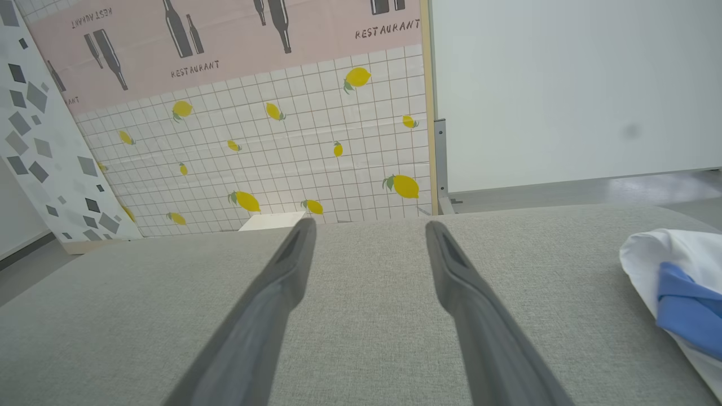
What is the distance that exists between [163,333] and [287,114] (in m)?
0.685

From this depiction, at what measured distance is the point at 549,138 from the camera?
90.5 centimetres

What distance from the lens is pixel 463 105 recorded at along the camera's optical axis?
89.9 cm

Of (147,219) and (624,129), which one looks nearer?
(624,129)

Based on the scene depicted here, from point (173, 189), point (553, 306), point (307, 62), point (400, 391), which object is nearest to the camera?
point (400, 391)

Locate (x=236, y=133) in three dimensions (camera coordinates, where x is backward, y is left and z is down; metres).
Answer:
(-0.887, 0.400, -0.219)

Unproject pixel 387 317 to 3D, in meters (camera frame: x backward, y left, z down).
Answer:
(-0.254, -0.024, 0.106)

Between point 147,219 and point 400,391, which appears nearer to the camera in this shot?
point 400,391

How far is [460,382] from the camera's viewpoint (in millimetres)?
194

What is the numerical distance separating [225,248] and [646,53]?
1.197m

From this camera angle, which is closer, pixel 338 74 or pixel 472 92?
pixel 338 74

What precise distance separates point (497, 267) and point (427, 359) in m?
0.133

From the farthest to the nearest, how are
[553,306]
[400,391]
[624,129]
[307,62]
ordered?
[624,129], [307,62], [553,306], [400,391]

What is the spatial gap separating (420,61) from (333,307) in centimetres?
67.1

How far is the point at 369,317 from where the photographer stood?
0.258 meters

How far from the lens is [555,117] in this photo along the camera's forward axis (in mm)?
873

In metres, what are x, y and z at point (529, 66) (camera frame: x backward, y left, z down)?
(-0.823, -0.504, -0.409)

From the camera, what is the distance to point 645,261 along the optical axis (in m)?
0.226

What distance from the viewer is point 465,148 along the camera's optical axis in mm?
959

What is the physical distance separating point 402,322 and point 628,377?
16.0 cm

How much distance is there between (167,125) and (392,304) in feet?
3.255

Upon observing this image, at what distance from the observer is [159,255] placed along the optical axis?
449 millimetres

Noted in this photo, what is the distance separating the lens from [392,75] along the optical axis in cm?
74.3
